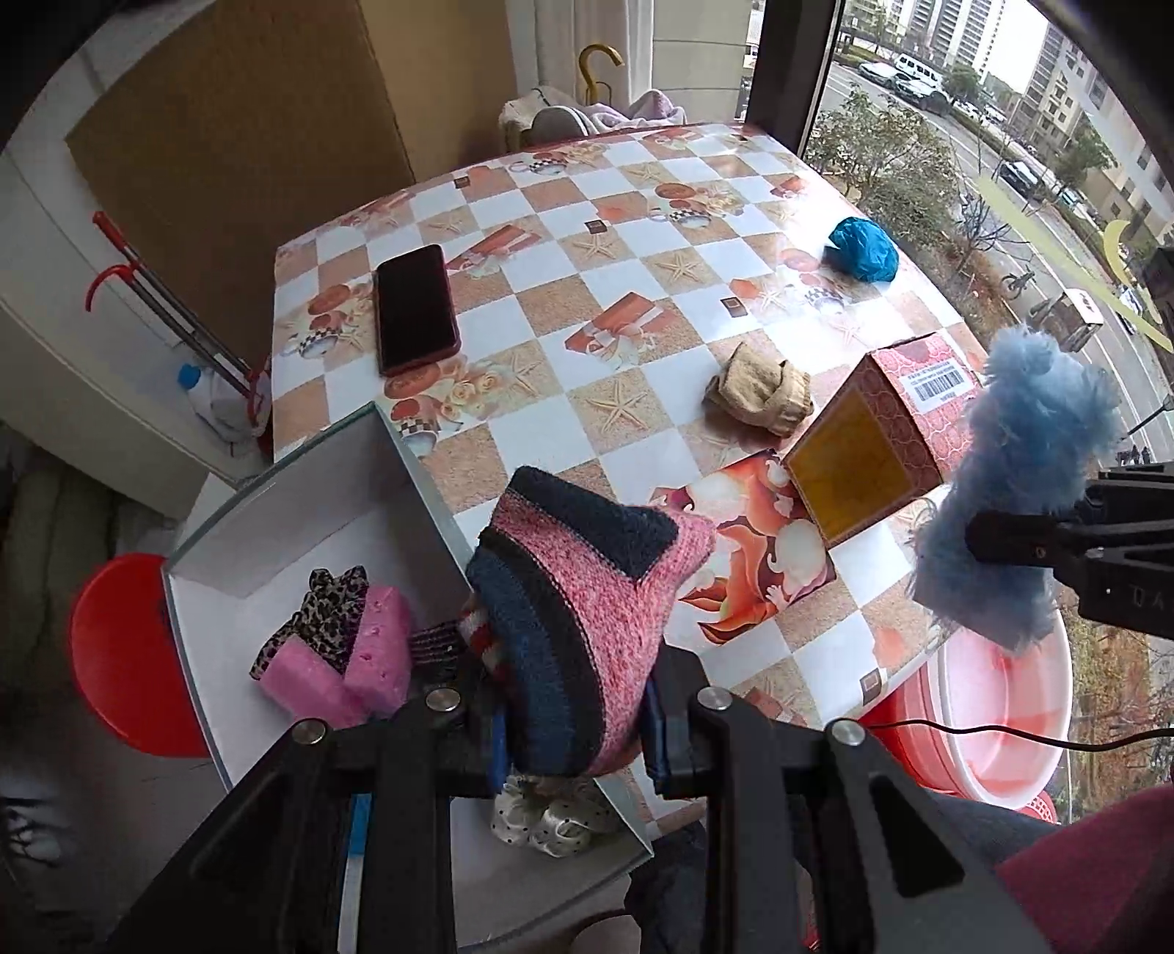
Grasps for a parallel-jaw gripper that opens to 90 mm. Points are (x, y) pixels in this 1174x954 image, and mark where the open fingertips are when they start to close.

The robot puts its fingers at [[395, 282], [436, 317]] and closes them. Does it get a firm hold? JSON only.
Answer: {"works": false, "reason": "too_narrow"}

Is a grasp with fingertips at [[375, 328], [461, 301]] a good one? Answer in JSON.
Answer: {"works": true}

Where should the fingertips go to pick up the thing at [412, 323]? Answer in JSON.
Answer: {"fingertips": [[373, 321], [458, 293]]}

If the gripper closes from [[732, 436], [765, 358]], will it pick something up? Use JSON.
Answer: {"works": true}

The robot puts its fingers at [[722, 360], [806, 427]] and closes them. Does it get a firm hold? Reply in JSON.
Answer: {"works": true}

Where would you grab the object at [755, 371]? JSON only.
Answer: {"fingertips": [[734, 432], [773, 358]]}

